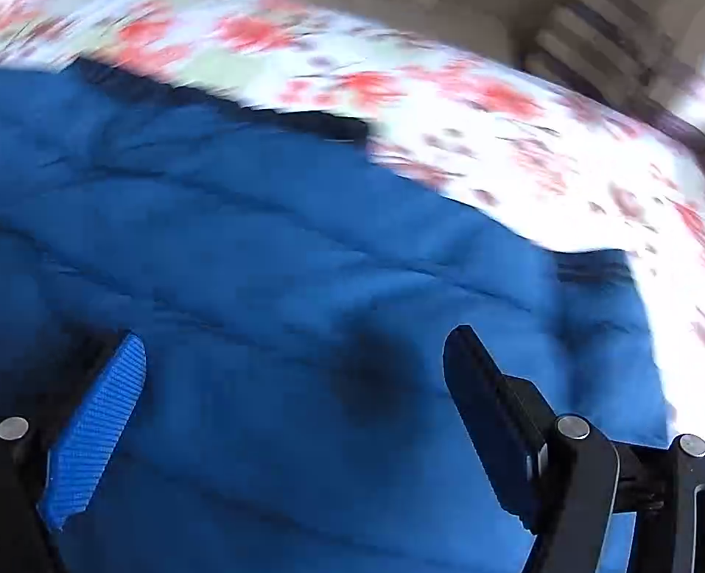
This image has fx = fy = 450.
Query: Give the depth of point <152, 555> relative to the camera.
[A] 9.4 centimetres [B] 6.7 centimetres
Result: [A]
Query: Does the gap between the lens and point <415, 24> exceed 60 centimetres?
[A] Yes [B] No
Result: [A]
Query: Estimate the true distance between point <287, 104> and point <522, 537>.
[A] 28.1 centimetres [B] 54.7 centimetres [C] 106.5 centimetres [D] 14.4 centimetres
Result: [A]
